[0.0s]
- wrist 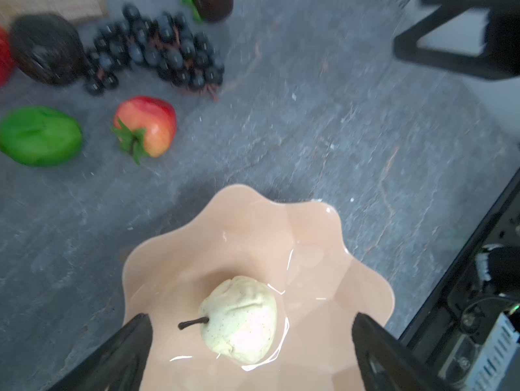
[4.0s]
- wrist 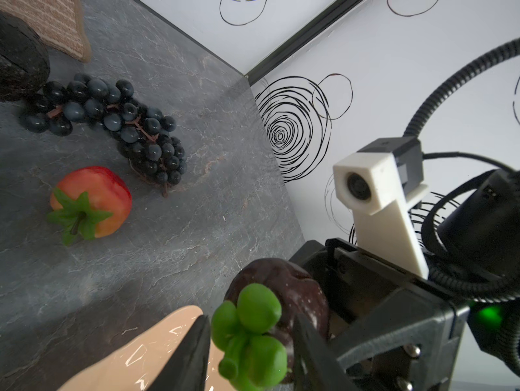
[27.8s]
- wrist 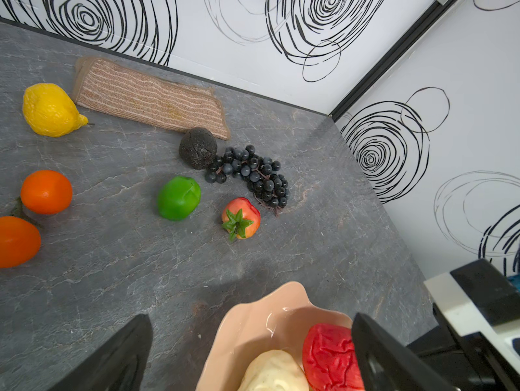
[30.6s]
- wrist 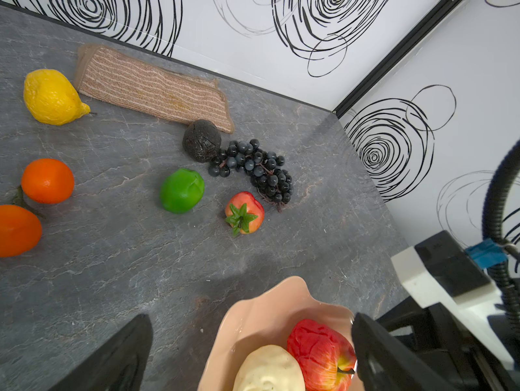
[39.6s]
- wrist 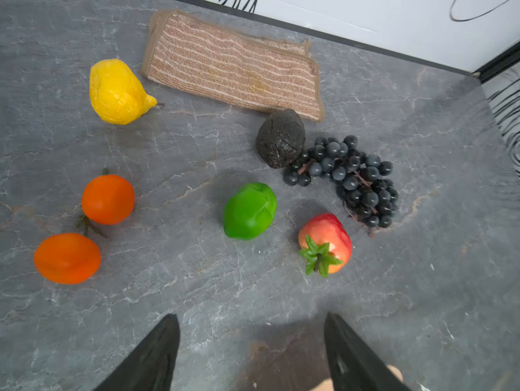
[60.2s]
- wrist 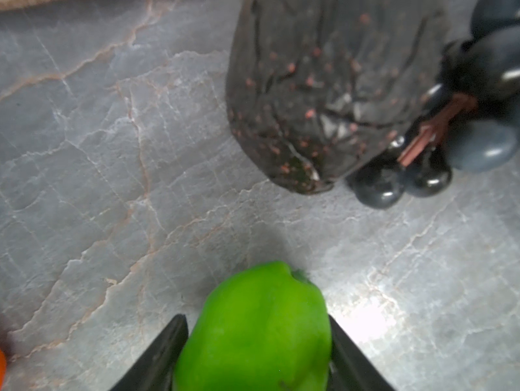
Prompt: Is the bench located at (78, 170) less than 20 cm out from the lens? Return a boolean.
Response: True

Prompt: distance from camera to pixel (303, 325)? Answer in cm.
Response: 6.7

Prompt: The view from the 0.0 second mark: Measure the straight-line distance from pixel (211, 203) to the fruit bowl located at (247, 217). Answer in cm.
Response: 4.2

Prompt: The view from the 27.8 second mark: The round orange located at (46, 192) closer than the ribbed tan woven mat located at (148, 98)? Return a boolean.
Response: True

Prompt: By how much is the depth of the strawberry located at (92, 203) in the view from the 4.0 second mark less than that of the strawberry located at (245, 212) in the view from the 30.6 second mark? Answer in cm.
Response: 12.8

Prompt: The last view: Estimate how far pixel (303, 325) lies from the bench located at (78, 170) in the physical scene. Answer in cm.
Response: 11.3

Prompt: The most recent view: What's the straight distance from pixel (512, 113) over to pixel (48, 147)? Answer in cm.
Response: 17.6

